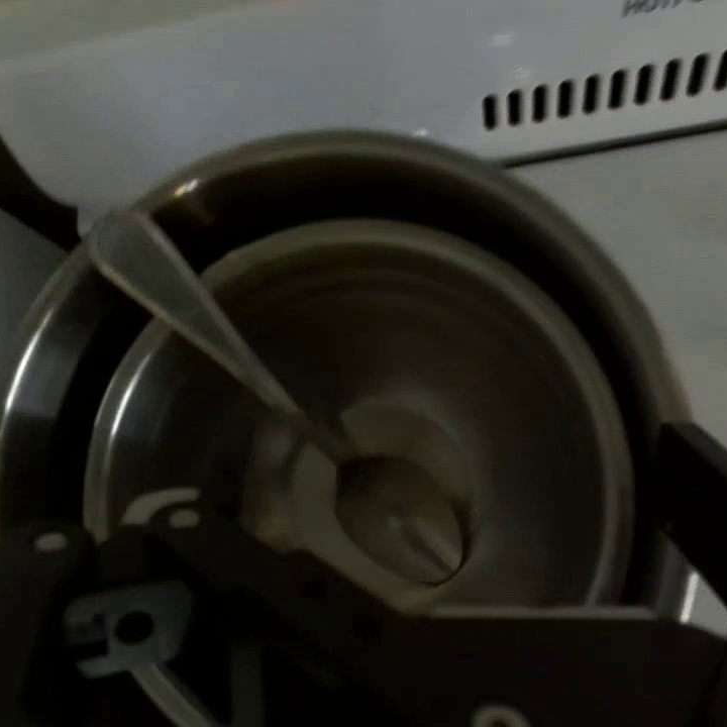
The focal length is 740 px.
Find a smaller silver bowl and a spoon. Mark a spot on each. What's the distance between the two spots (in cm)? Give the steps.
Smaller silver bowl: pixel (409, 336), depth ≈ 27.3 cm
Spoon: pixel (400, 523), depth ≈ 29.7 cm
Gap across the image ≈ 7.4 cm
Depth gap = 29.7 - 27.3 = 2.4 cm
Straight-line distance = √(gap across the image² + depth gap²) = √(7.4² + 2.4²) = 7.8 cm
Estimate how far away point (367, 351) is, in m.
0.281
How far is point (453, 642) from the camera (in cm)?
8.2
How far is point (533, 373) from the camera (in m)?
0.246
